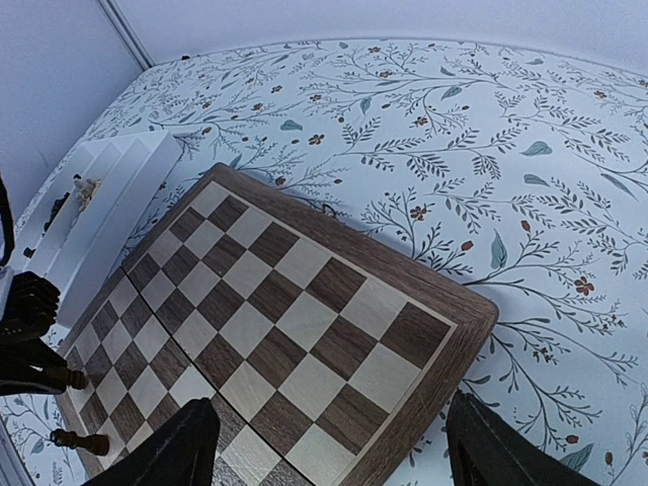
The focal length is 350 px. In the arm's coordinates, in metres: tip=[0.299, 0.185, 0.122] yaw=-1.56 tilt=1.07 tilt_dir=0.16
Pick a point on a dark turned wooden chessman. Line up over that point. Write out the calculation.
Dark turned wooden chessman: at (97, 444)
Where the gripper would land: (375, 431)
Error right in the picture ≈ -0.201 m
Error up in the picture ≈ -0.025 m
Picture right, in the arm's axes = (cos(yaw), sin(yaw)) = (cos(-1.56), sin(-1.56)) = (0.011, -1.000)
Picture up, in the arm's axes = (-sin(yaw), cos(yaw)) = (1.000, 0.011)
Move = error right · picture right + error up · picture up = -0.201 · (0.011, -1.000) + (-0.025) · (1.000, 0.011) = (-0.027, 0.201) m
New position = tip + move = (0.299, 0.185) + (-0.027, 0.201) = (0.272, 0.386) m
Distance to move = √((-0.027)² + 0.201²) = 0.203 m
Lined up before the move (within 0.02 m)? 0.203 ≥ 0.02, so no
